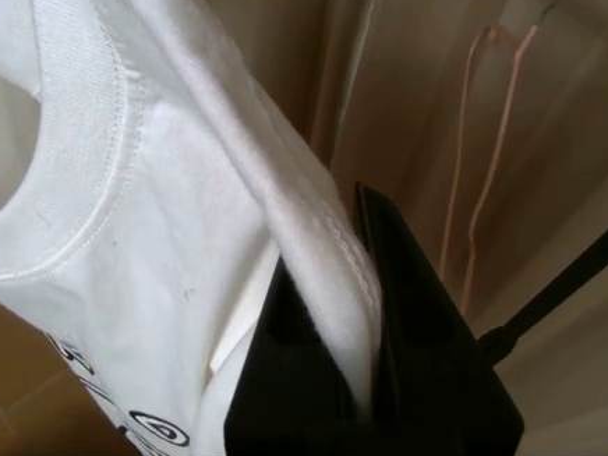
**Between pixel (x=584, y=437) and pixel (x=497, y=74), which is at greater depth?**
Pixel (x=584, y=437)

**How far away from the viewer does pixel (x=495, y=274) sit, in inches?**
About 29.6 inches

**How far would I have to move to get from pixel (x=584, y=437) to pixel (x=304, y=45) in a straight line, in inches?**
About 33.3 inches

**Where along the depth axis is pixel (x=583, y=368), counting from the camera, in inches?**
About 28.2 inches

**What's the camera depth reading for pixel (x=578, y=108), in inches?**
About 20.4 inches

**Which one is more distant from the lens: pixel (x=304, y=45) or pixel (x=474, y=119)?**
Pixel (x=304, y=45)

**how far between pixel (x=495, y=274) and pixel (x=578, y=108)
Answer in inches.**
About 12.7 inches

